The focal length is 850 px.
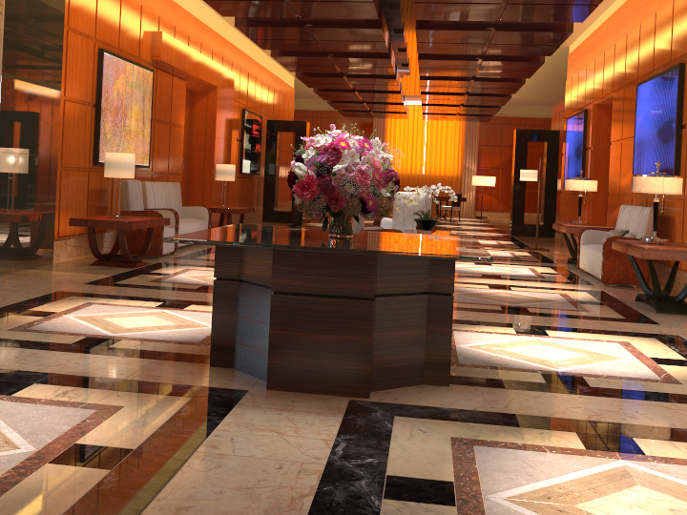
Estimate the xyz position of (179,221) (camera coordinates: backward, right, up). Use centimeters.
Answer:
(-1187, -232, 50)

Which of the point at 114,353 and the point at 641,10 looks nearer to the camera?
the point at 114,353

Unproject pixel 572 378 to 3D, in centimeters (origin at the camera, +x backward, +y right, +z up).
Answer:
(-502, 131, -68)

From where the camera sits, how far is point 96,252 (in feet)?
30.3

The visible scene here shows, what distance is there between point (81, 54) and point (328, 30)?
12.9 ft

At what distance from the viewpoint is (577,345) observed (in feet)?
20.0

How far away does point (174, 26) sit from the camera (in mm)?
13087

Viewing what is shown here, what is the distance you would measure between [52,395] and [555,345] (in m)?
3.51

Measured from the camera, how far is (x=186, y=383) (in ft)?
14.2

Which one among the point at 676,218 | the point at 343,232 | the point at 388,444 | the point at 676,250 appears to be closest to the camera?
the point at 388,444

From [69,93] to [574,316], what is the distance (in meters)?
5.97

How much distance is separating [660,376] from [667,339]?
1.43m

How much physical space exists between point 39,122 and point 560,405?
640 cm

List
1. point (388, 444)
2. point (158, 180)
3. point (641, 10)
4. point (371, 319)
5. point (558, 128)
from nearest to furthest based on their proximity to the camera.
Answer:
point (388, 444)
point (371, 319)
point (641, 10)
point (158, 180)
point (558, 128)

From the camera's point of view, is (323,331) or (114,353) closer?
(323,331)

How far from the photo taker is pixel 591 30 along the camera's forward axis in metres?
15.6

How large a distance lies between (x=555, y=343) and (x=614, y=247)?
10.2 ft

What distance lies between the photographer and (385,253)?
4.05 meters

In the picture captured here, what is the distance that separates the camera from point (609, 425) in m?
4.05

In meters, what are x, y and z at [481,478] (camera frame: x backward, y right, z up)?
(-3.22, 0.50, -0.80)

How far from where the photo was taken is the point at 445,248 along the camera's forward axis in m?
4.42

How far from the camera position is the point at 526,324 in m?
6.89

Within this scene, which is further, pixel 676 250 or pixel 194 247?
pixel 194 247
